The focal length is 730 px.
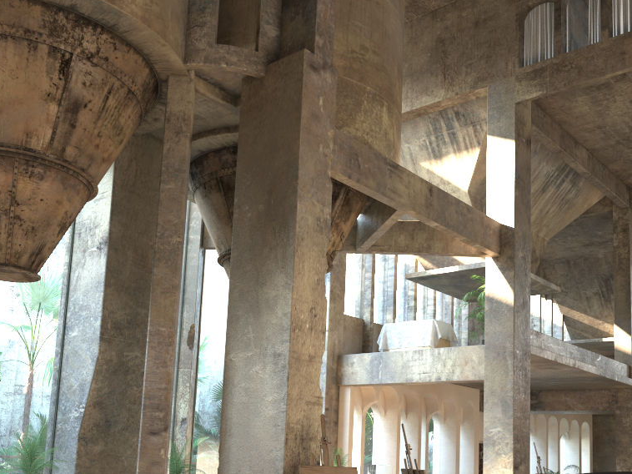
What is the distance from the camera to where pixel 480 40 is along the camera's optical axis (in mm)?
16219

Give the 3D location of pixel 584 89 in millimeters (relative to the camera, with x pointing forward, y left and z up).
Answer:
(15825, -5510, 2960)

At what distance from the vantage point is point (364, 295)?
1832 centimetres

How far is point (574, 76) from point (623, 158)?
5.29 metres

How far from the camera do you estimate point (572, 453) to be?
26416mm

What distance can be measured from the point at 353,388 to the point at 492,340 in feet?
12.9

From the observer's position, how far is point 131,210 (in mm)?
11182

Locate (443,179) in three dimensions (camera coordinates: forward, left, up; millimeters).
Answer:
(17488, -2945, 1288)

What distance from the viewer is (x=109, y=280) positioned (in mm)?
10651

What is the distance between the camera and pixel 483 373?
14476 millimetres

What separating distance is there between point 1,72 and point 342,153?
4.71 meters

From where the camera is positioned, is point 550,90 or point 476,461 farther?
point 476,461

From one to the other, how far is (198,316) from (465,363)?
5501 mm

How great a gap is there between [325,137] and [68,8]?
3211 mm

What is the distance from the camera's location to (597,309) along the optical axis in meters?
26.3

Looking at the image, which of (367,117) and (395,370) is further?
(395,370)

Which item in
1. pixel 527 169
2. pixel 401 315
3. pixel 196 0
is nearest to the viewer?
pixel 196 0

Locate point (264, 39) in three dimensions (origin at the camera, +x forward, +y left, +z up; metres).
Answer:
(9.75, 0.65, 2.46)

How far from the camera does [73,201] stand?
913 cm

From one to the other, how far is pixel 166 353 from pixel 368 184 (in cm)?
434

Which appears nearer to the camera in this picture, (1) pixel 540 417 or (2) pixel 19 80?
(2) pixel 19 80

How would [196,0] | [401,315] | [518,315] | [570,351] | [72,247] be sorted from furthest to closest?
1. [401,315]
2. [570,351]
3. [518,315]
4. [72,247]
5. [196,0]

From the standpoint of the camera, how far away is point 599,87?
15.7 meters
